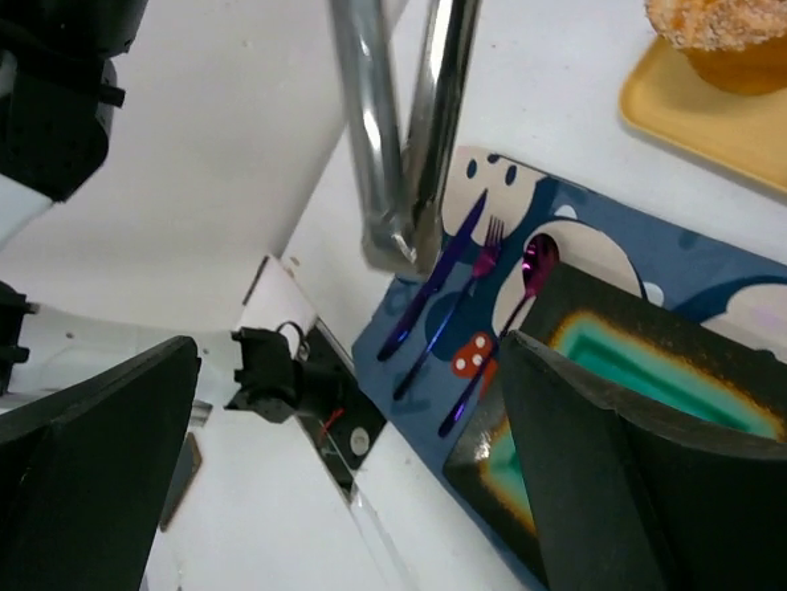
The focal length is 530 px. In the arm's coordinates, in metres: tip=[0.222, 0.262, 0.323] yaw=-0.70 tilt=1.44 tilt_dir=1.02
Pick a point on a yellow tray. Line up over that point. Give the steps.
Yellow tray: pixel (735, 130)
Where the gripper would land: (721, 455)
Error right in the image ≈ 0.076 m
Error up in the image ≈ 0.204 m
Image right, in the arm's axes = (cos(yaw), sin(yaw)) = (cos(-0.70), sin(-0.70)) = (0.765, -0.644)
Image up, in the arm's axes = (-sin(yaw), cos(yaw)) = (0.644, 0.765)
Move = error right × image right + error up × image up = 0.076 × (0.765, -0.644) + 0.204 × (0.644, 0.765) = (0.190, 0.107) m
New position = tip + move = (0.222, 0.262) + (0.190, 0.107) = (0.412, 0.369) m
Distance to move = √(0.190² + 0.107²) = 0.218 m
Lined up before moving (within 0.02 m)? 0.218 ≥ 0.02, so no
